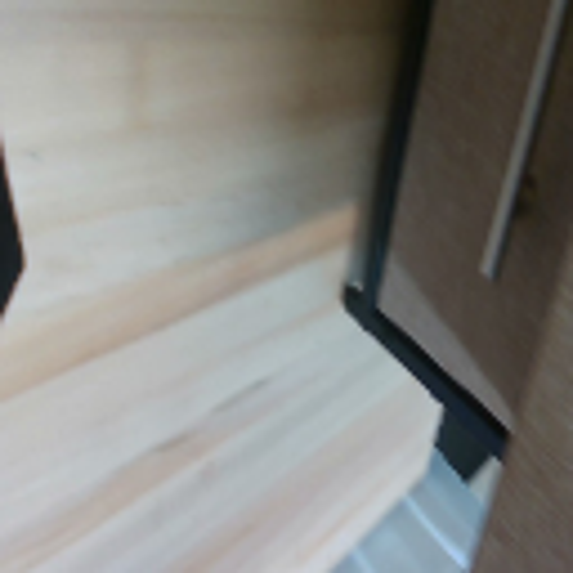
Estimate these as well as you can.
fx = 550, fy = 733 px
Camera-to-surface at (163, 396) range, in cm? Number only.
40.5
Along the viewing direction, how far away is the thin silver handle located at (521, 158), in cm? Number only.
38.7
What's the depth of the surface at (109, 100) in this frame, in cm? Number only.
30.0
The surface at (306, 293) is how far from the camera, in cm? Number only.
48.9
